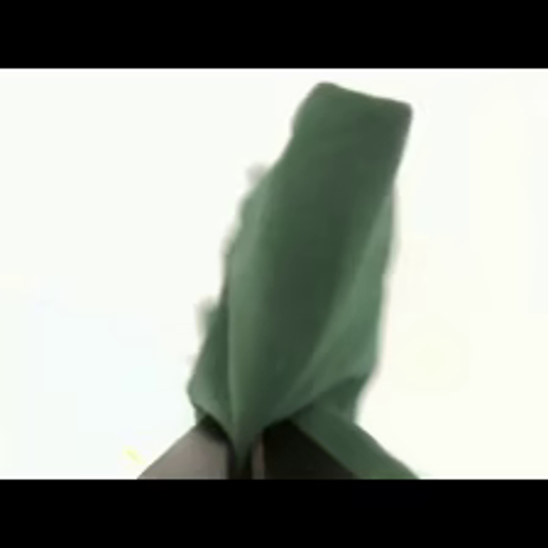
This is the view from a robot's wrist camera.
**Question:** In this image, is the point at (417, 426) over 530 mm away from the camera? Answer yes or no.
**Answer:** No.

**Question:** Let me know the depth of the point at (529, 397). Use mm.
**Answer:** ~347 mm.

**Question:** In three-dimensional space, how far apart are the point at (529, 397) and the point at (444, 409)? Use mm.
**Answer:** ~53 mm.

**Question:** Give me the range from the camera to the point at (541, 395). Use mm.
**Answer:** ~343 mm.

**Question:** Estimate depth: the point at (444, 409). Use mm.
**Answer:** ~377 mm.

**Question:** I'd like the distance from the camera to the point at (424, 419). Use mm.
**Answer:** ~383 mm.

